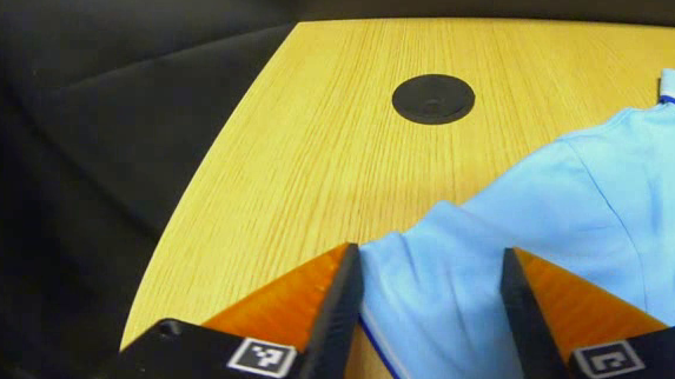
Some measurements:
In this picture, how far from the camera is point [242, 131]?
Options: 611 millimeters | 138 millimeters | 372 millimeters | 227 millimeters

227 millimeters

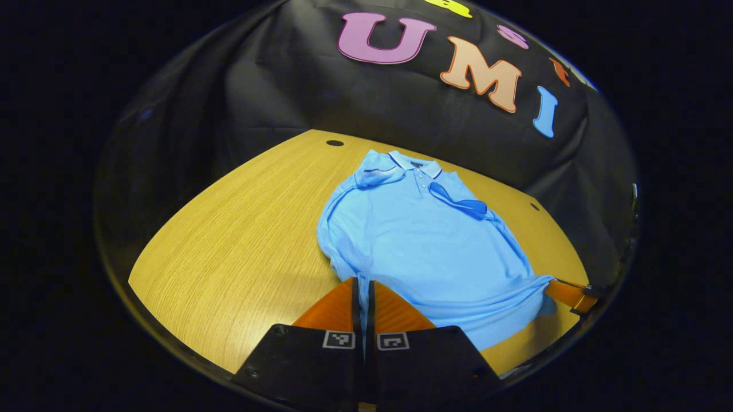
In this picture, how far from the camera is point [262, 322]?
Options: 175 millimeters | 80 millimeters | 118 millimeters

118 millimeters

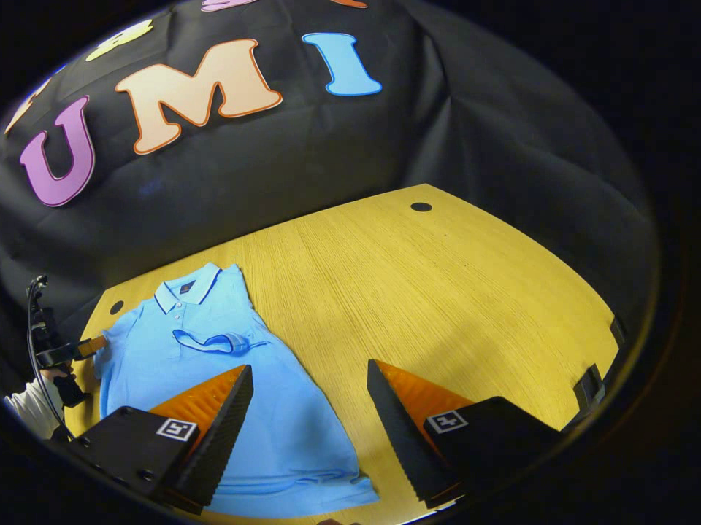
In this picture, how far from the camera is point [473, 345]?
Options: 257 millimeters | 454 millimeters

257 millimeters

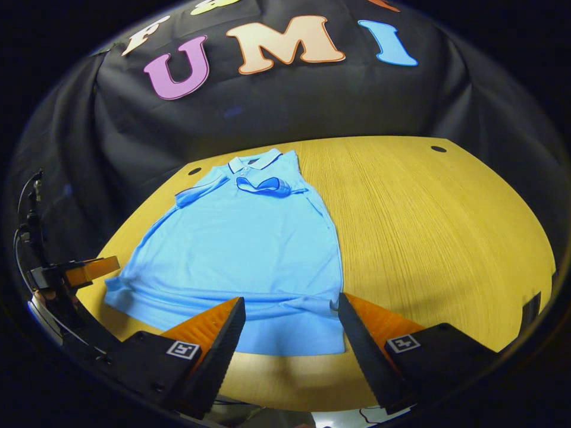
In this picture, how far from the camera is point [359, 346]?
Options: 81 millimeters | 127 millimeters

81 millimeters

